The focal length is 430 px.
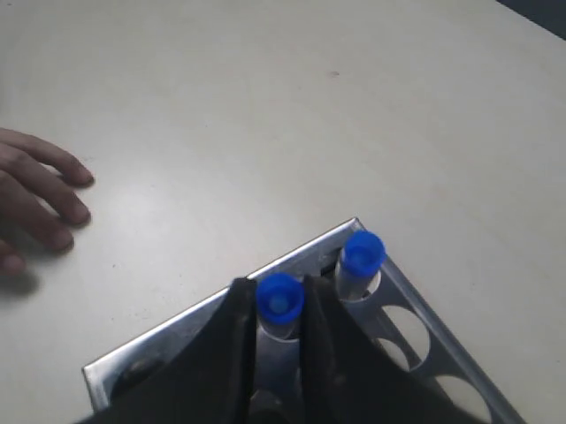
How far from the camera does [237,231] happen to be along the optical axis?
0.880 feet

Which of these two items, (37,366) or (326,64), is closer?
(37,366)

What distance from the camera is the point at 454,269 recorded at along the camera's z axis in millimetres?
249

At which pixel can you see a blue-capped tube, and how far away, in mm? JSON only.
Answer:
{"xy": [280, 296], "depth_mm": 107}

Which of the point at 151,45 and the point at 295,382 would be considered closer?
the point at 295,382

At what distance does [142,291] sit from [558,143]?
28.8 centimetres

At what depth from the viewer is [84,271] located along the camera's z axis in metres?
0.256

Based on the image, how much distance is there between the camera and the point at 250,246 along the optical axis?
26.2cm

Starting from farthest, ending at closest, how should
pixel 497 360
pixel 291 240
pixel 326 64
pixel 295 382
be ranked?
pixel 326 64 > pixel 291 240 > pixel 497 360 > pixel 295 382

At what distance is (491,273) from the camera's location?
246mm

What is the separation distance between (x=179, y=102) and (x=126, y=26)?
0.124 meters

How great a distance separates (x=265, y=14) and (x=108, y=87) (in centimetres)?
16.2

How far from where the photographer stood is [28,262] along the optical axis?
0.261 meters

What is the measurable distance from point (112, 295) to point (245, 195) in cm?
9.8

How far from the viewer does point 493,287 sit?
0.242 metres

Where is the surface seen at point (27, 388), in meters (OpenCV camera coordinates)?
(-0.126, 0.097, 0.217)

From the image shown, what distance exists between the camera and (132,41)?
0.397 metres

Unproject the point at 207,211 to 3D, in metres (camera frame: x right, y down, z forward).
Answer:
(-0.048, 0.012, 0.279)
